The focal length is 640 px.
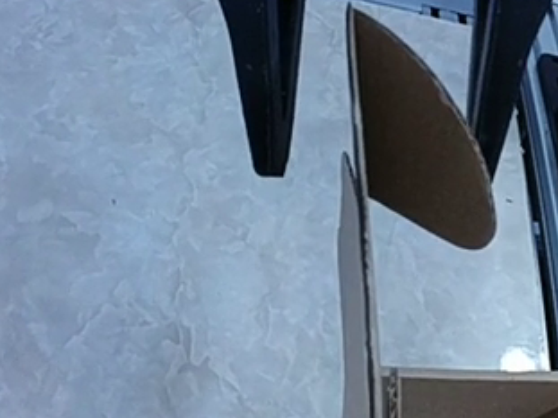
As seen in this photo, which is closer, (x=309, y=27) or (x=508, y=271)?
(x=508, y=271)

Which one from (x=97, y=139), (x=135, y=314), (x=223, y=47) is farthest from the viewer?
(x=223, y=47)

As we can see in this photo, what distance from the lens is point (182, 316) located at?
1.186ft

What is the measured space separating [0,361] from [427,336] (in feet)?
0.81

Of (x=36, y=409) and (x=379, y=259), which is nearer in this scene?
(x=36, y=409)

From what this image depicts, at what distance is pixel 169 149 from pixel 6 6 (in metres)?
0.23

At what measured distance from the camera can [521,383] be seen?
25.2 cm

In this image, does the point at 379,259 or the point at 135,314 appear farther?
the point at 379,259

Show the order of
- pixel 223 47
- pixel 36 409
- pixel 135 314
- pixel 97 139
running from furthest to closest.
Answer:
pixel 223 47, pixel 97 139, pixel 135 314, pixel 36 409

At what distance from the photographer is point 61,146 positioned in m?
0.43

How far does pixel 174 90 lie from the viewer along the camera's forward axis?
476 mm

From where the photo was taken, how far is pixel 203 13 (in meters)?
0.54

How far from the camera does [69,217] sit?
0.39m

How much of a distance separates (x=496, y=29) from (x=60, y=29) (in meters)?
0.47

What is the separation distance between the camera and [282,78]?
150 mm

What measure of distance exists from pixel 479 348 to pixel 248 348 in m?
0.14

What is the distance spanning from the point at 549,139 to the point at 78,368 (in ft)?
1.30

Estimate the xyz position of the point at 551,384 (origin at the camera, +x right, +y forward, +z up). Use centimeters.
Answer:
(11.7, 25.4, -8.0)

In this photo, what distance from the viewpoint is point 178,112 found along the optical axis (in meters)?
0.46

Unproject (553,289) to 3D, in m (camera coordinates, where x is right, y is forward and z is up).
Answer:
(0.186, 0.405, -0.059)

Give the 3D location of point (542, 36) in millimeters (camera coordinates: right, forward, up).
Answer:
(268, 592, 175)

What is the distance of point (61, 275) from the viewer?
0.37 m

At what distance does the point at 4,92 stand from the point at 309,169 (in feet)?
0.79
